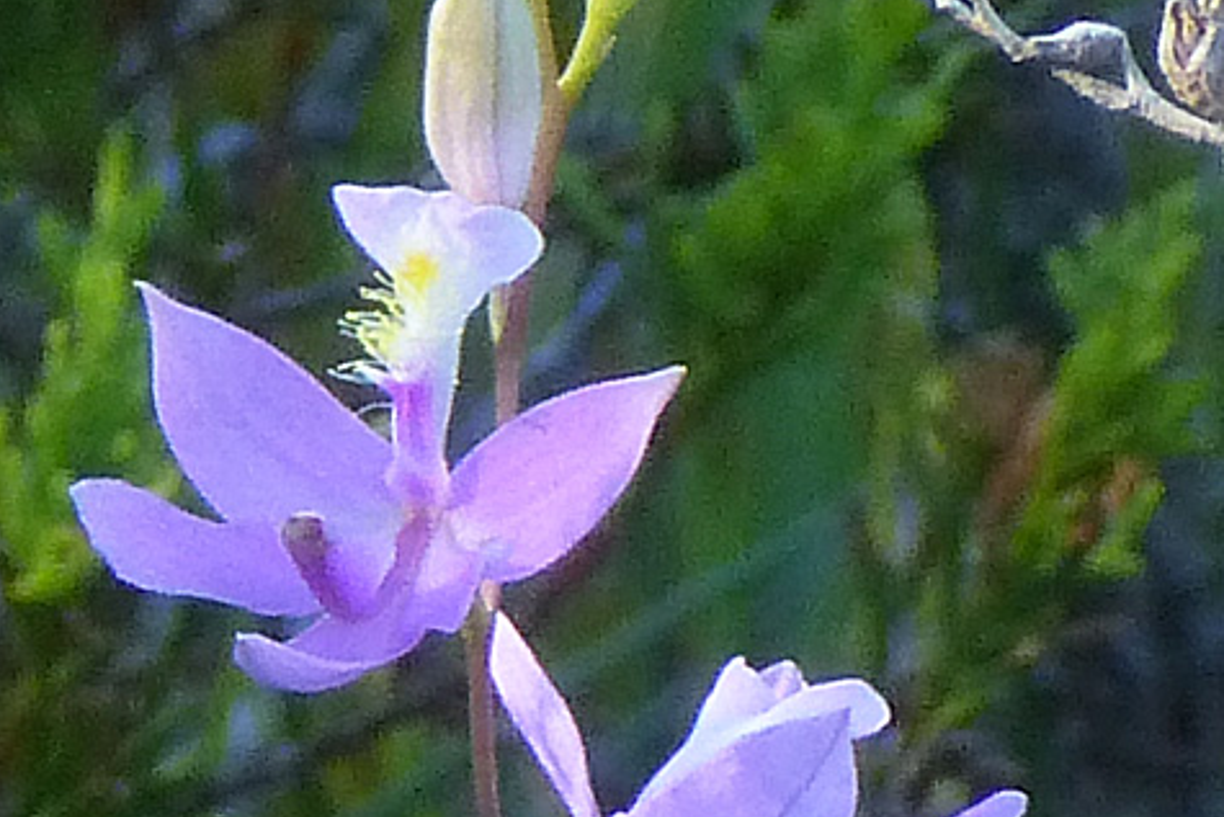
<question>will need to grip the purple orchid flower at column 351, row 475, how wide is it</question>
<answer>approx. 3.3 cm</answer>
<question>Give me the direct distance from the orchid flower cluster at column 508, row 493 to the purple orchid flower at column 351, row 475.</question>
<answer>approx. 1.2 cm</answer>
